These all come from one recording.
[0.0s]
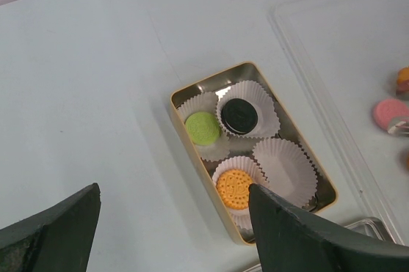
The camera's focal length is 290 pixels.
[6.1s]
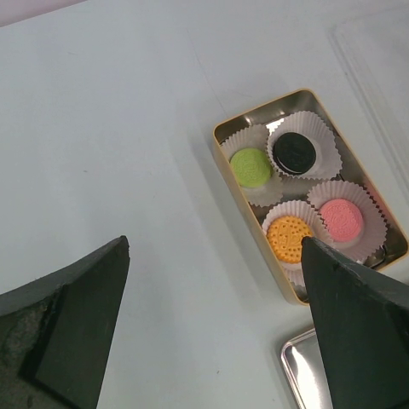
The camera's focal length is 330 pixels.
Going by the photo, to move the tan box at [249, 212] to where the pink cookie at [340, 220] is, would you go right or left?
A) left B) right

B

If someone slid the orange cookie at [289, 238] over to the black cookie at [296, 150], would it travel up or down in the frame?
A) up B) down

A

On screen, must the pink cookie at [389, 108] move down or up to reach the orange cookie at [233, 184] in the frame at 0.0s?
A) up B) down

B

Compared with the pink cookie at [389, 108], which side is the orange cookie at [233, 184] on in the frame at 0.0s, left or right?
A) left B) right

A

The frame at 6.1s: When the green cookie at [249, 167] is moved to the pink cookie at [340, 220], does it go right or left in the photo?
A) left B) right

B

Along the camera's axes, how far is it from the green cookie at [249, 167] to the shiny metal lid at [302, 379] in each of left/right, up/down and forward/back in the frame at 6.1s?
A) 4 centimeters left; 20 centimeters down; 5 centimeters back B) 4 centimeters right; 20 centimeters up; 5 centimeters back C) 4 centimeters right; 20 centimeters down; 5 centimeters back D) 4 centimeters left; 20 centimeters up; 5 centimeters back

C

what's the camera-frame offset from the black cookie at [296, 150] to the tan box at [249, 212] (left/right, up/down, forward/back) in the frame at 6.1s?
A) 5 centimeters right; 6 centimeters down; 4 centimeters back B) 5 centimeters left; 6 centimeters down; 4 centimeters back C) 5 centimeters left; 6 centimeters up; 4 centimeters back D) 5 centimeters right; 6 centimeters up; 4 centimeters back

B

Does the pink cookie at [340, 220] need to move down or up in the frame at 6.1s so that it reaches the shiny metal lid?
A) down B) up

A

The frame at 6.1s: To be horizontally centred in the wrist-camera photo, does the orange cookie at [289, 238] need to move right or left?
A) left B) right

A

